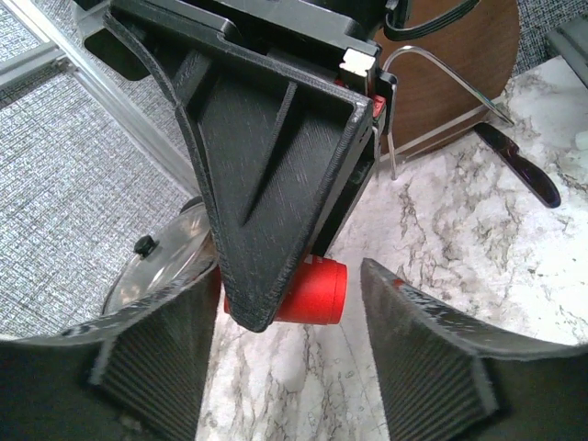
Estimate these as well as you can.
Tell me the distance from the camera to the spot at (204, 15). 117 mm
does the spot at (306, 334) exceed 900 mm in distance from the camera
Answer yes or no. no
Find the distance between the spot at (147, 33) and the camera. 123 mm
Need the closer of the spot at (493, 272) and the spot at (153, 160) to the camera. the spot at (493, 272)
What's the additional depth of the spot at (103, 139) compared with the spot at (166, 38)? 647 mm
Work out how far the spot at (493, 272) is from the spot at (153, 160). 770 mm
